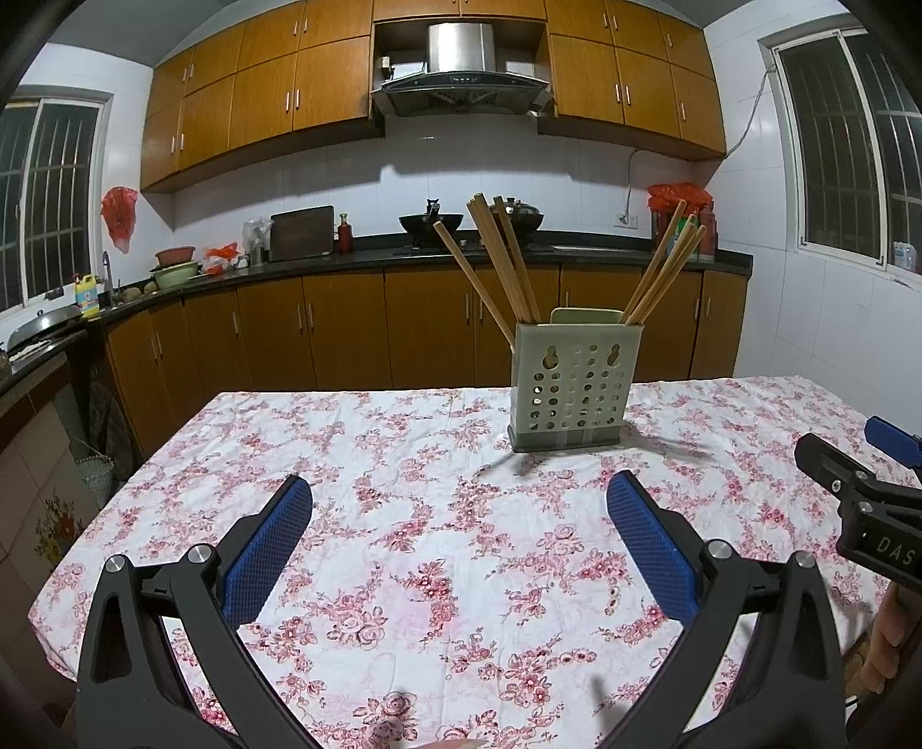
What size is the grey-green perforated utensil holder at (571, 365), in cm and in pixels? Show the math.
Actual size: about 15.4 cm
Edges: (572, 447), (579, 308)
Size in the image = sqrt((579 - 572)^2 + (447 - 308)^2) = 139 px
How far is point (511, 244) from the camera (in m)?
0.29
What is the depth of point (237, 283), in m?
1.43
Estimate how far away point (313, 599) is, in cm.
20.1
